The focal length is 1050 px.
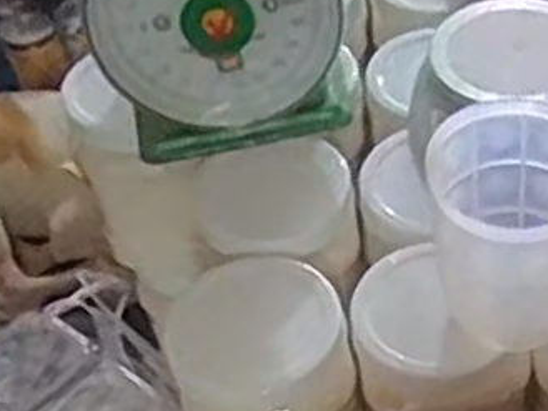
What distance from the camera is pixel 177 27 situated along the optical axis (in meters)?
0.619

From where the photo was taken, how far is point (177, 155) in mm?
661

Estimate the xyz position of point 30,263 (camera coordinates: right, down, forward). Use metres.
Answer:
(-0.242, 0.063, 1.155)

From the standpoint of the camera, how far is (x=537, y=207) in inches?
21.22

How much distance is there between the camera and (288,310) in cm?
57.2

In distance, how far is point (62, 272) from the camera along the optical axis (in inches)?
45.57

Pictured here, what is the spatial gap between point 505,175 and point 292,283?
0.131 m

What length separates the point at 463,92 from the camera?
623 millimetres

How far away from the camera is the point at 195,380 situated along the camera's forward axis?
22.39 inches

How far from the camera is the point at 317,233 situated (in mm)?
619

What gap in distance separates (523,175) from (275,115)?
181 millimetres

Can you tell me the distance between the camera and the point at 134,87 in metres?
0.634

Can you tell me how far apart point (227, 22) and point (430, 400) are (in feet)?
0.775

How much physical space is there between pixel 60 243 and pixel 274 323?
0.624 meters

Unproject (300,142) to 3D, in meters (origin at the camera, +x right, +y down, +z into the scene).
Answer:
(0.018, -0.038, 0.645)

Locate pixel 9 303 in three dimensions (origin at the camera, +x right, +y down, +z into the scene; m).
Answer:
(-0.262, 0.103, 1.146)
